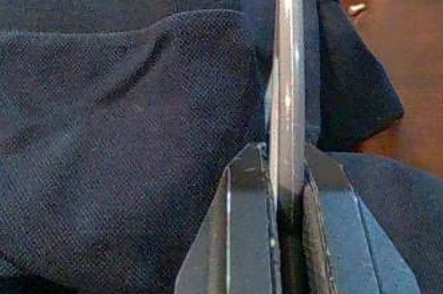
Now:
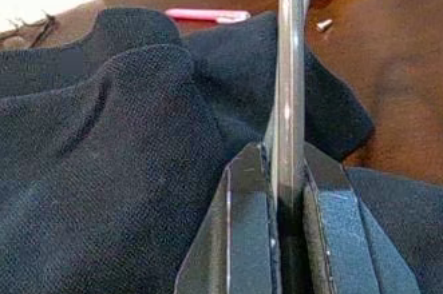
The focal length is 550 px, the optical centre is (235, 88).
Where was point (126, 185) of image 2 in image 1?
[177, 142]
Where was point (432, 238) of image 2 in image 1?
out of view
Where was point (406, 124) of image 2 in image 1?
[430, 123]
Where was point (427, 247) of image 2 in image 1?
out of view
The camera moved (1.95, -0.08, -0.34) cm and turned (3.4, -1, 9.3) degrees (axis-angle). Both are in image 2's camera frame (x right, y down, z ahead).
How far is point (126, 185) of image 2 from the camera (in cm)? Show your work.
In image 1: (177, 142)
Lens distortion: small
With the camera's turn undone = (177, 142) rotated by (-3.4, 1, -9.3) degrees = (198, 183)
Shift in x = 198 − 126 = 72 px
Pixels from centre = 198 − 235 = -37 px
Depth = (focal length × move right − pixels from centre × move ahead) ÷ shift = (550 × 1.95 − (-37) × (-0.34)) ÷ 72 = (1072.5 − 12.58) ÷ 72 = 1059.92 ÷ 72 = 14.7 cm
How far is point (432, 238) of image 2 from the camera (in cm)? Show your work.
In image 1: out of view, so can't triangulate
Estimated depth ≈ 18.7 cm
